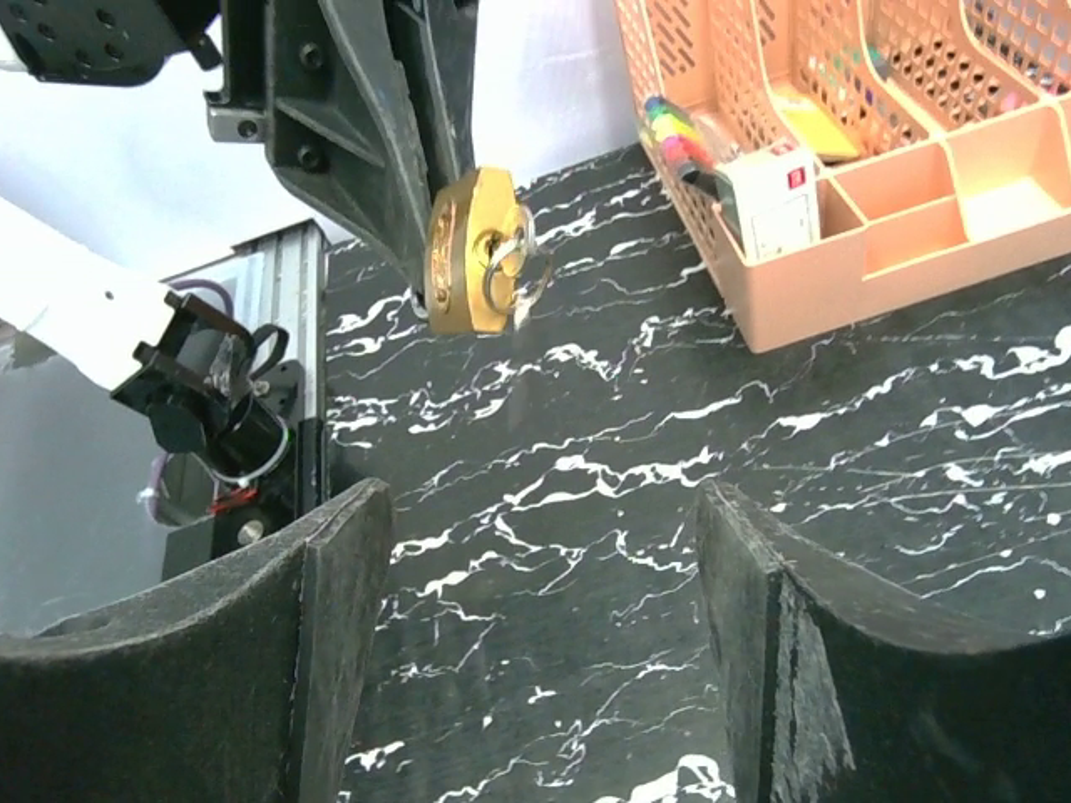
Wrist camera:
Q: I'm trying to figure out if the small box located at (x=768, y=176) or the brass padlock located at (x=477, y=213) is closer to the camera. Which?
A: brass padlock
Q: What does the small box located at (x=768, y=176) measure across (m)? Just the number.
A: 0.061
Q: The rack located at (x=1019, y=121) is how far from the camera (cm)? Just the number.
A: 50.1
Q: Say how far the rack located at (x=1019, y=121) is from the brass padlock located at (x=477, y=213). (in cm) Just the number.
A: 50.0
